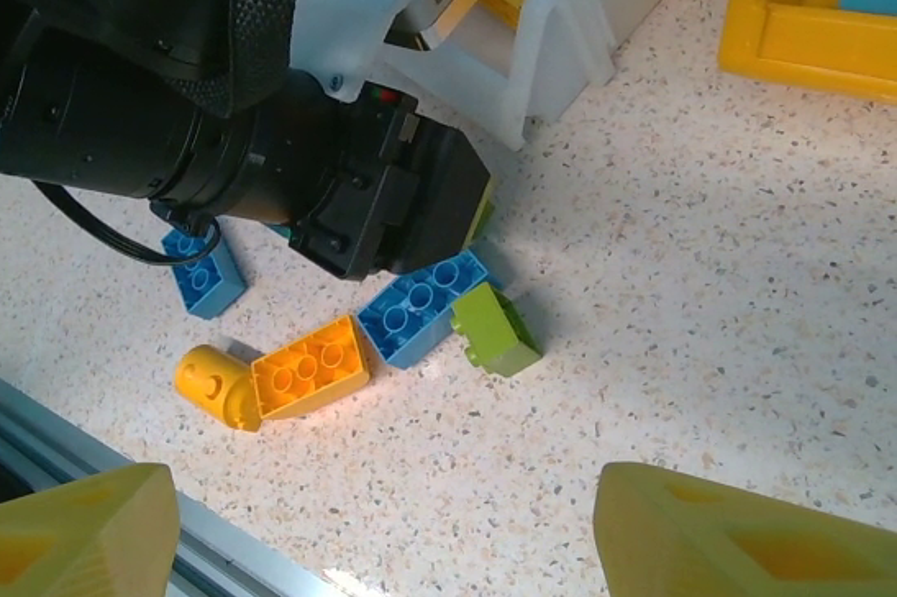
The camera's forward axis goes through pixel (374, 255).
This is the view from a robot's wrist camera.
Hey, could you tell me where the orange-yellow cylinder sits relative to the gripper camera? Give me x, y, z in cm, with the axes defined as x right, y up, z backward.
(-8.6, -6.8, -33.6)

